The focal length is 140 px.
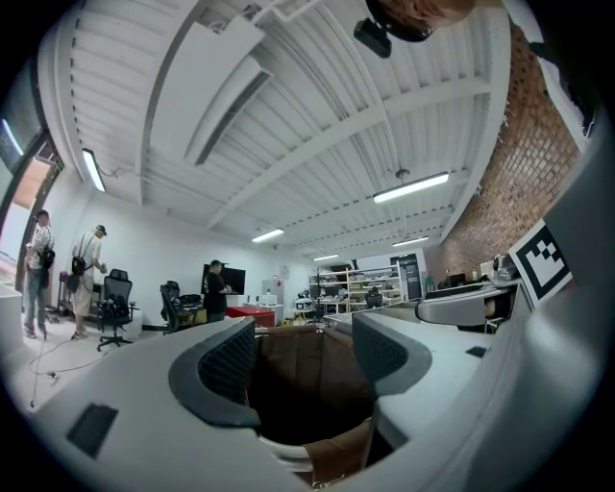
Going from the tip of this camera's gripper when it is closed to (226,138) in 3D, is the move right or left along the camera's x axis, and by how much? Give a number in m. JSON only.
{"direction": "left", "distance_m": 0.994}

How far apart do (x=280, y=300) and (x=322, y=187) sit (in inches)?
144.63

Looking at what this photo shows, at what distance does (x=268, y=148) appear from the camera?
168.7 cm

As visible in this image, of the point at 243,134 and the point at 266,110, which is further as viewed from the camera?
the point at 243,134

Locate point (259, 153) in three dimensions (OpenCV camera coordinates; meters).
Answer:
(-0.610, -1.228, 1.748)

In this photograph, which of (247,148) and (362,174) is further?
(362,174)

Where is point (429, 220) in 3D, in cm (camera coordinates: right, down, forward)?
(357.9, -64.9, 339.5)

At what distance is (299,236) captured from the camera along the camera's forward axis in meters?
4.898

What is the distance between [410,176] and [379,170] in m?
0.652

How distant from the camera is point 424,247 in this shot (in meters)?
4.326

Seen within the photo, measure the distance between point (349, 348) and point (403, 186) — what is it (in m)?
2.207

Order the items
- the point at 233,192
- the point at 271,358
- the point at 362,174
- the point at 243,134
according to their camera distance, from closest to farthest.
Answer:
the point at 271,358 < the point at 243,134 < the point at 362,174 < the point at 233,192

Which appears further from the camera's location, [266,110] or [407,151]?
[407,151]

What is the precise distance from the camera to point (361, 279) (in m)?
5.391

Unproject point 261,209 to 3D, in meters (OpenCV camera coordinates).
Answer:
(-0.981, -0.760, 3.203)

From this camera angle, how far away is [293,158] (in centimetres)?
174.0

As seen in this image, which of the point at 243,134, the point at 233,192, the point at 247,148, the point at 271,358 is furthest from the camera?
the point at 233,192

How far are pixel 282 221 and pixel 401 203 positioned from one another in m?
2.926

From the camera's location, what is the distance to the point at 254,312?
103.59 inches

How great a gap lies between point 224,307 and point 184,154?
256.9 centimetres

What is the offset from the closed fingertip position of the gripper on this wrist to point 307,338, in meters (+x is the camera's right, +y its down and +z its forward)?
(0.000, 0.267, 0.323)

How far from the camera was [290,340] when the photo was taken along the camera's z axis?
1.372ft

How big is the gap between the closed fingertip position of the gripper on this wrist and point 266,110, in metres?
1.869

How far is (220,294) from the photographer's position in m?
2.410

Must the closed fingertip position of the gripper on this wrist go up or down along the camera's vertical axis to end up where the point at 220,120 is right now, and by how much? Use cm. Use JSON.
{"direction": "up", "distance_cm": 119.0}

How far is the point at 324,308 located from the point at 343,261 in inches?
81.77

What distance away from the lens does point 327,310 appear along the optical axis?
17.961 feet
